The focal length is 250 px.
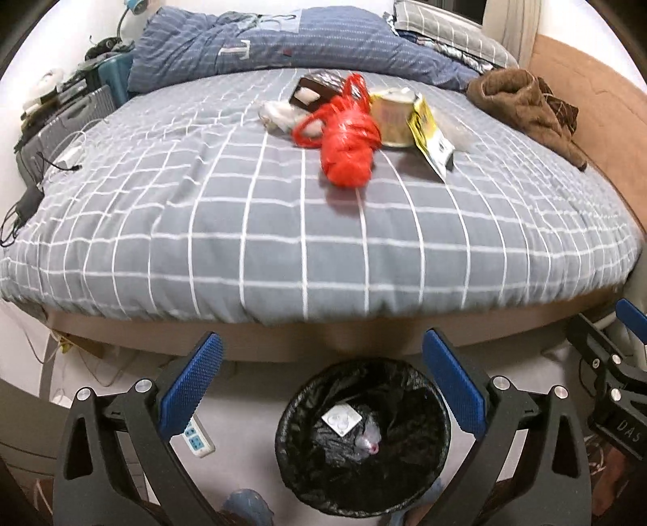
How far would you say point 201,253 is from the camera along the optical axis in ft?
0.614

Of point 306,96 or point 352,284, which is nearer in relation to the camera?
point 352,284

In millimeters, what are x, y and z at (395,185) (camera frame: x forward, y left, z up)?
(228, -73, 79)

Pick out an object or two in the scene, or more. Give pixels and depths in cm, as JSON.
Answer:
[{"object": "power strip", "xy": [196, 435], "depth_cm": 46.5}, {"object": "dark wrapper", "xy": [320, 91], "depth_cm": 25.6}, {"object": "white square wrapper", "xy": [342, 420], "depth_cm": 50.7}, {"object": "red plastic bag", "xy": [348, 142], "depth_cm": 19.6}, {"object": "black-lined trash bin", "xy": [429, 409], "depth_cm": 34.9}, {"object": "round tin", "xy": [390, 117], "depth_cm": 25.6}]

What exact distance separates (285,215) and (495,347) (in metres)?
0.800

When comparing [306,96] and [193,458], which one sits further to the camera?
[193,458]

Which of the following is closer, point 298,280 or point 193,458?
point 298,280

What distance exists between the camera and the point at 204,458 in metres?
0.447

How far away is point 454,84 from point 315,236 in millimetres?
1062

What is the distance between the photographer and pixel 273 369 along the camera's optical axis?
0.615m

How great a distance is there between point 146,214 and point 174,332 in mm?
165

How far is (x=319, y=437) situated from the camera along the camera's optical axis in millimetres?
492

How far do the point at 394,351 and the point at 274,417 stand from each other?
1.242 ft

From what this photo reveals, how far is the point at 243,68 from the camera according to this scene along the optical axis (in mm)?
706

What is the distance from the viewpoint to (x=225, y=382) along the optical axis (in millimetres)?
583

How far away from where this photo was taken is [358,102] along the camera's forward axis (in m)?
0.217

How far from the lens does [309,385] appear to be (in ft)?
1.187

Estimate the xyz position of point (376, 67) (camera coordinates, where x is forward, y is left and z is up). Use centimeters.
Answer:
(71.7, -21.5, 76.5)
